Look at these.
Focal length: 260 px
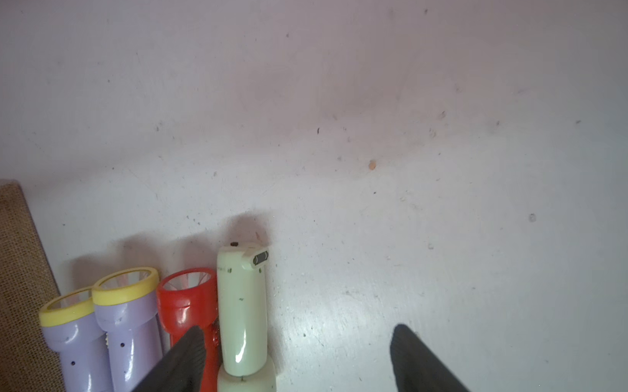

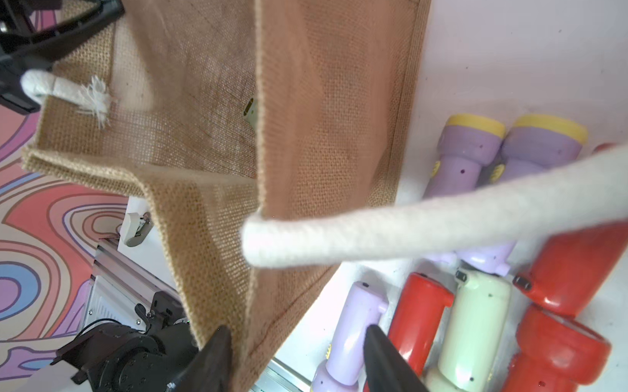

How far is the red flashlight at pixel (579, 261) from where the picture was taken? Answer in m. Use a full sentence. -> The red flashlight at pixel (579, 261) appears at a camera distance of 0.198 m.
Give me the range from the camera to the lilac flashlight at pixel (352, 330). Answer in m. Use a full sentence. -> In camera coordinates, the lilac flashlight at pixel (352, 330) has a depth of 0.258 m.
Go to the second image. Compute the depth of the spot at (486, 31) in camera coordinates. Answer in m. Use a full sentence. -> The camera depth at the spot at (486, 31) is 0.270 m.
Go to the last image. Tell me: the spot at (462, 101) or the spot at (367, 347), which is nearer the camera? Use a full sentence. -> Depth-wise, of the spot at (462, 101) and the spot at (367, 347), the nearer is the spot at (367, 347).
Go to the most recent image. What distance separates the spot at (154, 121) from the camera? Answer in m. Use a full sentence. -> The distance from the camera to the spot at (154, 121) comes out to 0.197 m.
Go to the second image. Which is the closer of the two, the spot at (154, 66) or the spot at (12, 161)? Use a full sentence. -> Of the spot at (154, 66) and the spot at (12, 161), the shallower in depth is the spot at (154, 66).
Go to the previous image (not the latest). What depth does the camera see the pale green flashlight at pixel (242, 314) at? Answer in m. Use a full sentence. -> The camera sees the pale green flashlight at pixel (242, 314) at a depth of 0.185 m.
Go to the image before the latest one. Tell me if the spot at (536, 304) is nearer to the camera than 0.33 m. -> yes
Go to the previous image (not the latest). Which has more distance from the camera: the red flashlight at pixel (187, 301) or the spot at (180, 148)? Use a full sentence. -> Between the spot at (180, 148) and the red flashlight at pixel (187, 301), the one lying at greater depth is the spot at (180, 148).
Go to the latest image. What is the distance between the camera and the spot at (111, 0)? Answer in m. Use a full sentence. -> The picture puts the spot at (111, 0) at a depth of 0.172 m.
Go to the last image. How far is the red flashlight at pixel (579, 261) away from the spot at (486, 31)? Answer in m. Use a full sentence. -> The spot at (486, 31) lies at a distance from the red flashlight at pixel (579, 261) of about 0.212 m.
